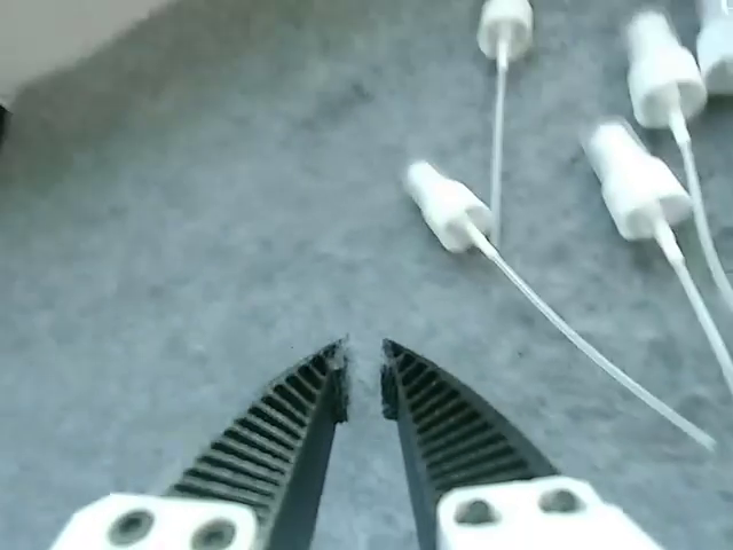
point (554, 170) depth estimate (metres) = 0.208
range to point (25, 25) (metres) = 0.455
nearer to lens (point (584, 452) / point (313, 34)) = point (584, 452)
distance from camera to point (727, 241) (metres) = 0.170
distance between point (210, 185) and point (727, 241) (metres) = 0.257
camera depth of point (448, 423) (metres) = 0.098
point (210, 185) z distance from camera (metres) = 0.310
